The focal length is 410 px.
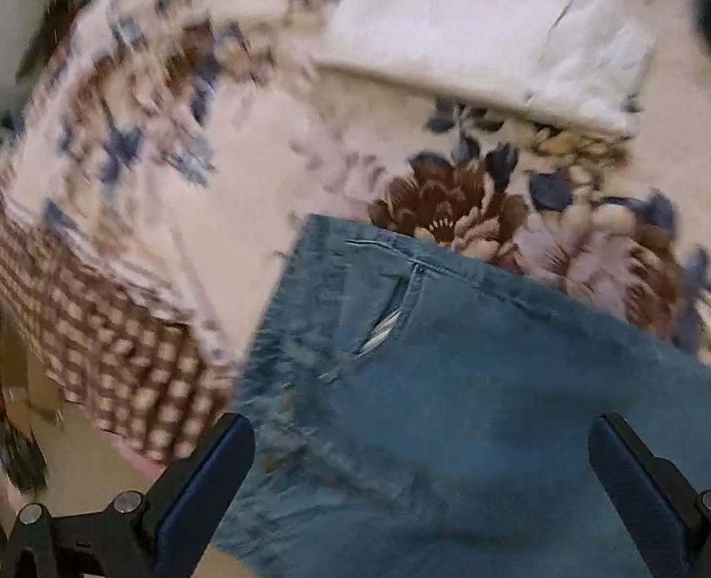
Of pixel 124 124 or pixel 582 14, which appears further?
pixel 124 124

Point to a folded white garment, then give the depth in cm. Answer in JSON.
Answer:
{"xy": [483, 27], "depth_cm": 30.3}

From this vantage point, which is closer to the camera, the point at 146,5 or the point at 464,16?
the point at 464,16

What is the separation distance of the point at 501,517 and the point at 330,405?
0.178 m

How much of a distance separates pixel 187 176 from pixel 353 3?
26.0 cm

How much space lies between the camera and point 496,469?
0.947 feet

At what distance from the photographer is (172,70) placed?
44.4 centimetres

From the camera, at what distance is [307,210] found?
0.370 meters

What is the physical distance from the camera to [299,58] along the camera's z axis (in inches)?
15.46

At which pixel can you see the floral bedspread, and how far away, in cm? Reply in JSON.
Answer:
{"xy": [187, 127], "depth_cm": 42.4}

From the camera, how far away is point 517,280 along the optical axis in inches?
11.78

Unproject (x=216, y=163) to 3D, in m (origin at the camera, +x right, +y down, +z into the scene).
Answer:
(-0.156, -0.136, 0.407)

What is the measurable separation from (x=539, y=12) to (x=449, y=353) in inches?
13.19

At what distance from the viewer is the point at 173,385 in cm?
38.6

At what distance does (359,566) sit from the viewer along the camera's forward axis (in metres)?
0.318

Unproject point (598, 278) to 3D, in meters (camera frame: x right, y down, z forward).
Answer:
(0.204, -0.009, 0.293)

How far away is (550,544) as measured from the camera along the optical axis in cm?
26.9

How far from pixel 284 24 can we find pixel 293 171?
0.209m
